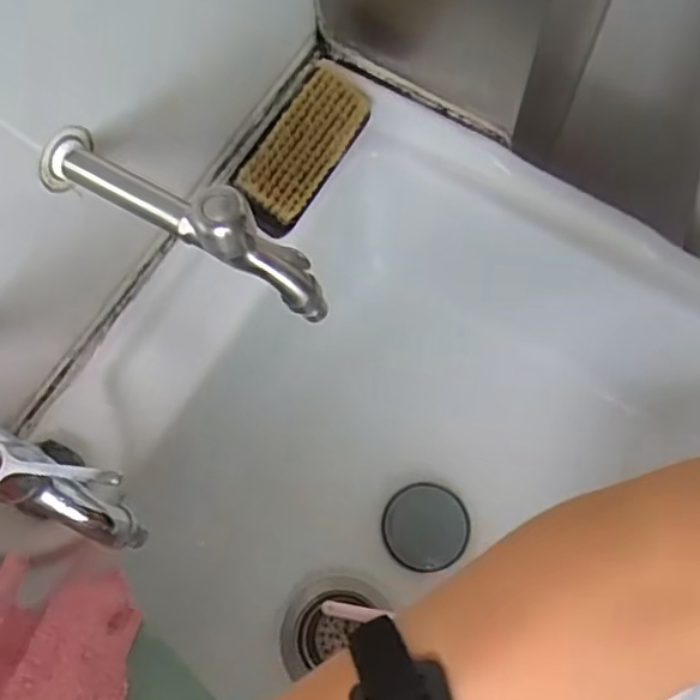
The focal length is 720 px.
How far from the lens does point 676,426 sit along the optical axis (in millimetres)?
694

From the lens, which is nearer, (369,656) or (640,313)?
(369,656)

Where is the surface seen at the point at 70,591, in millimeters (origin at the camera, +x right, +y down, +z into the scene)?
(-178, 154, 456)

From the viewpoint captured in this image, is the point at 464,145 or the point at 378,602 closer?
the point at 464,145

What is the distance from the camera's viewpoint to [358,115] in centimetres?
58.3

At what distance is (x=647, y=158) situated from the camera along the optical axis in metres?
0.705

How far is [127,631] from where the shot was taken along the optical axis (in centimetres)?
46.2

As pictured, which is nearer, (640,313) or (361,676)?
(361,676)

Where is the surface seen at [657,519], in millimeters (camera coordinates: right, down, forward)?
(112, 62, 260)

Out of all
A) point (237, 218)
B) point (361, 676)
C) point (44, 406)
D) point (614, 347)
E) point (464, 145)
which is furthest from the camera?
point (614, 347)

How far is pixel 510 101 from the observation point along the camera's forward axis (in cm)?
60.8

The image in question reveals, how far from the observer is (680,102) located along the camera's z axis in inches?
27.61

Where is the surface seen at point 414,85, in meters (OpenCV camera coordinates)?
(0.054, -0.222, 0.600)

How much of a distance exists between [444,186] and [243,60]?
22.7 centimetres

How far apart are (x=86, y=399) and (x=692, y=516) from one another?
0.406 meters

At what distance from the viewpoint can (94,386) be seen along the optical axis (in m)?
0.516

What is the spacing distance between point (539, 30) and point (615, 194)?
0.786ft

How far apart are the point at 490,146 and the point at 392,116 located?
87 mm

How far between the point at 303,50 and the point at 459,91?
0.460 feet

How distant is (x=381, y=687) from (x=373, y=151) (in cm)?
46.3

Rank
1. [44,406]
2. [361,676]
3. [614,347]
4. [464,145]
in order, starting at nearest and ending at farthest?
[361,676] → [44,406] → [464,145] → [614,347]

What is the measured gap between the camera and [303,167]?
0.560 metres

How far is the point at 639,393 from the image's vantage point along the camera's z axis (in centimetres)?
69.5
